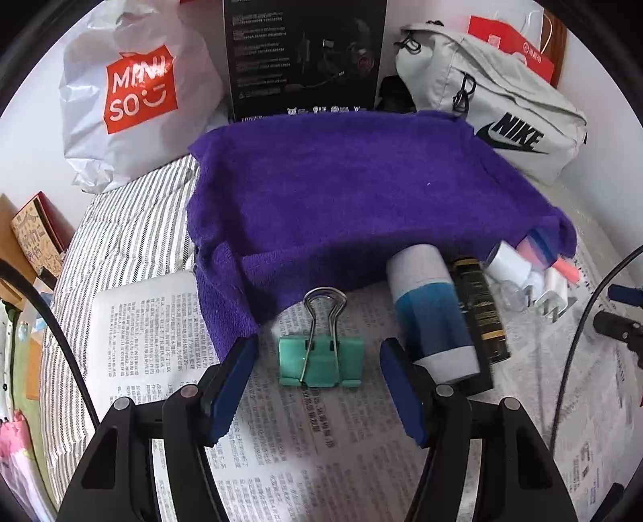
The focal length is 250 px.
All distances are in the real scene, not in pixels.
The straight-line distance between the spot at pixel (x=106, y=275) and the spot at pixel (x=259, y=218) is 5.8 in.
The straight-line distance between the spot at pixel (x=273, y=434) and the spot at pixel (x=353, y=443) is 1.6 in.
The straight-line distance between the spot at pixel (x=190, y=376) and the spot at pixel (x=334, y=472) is 3.6 in.
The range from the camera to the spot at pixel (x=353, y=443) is 4.0 in.
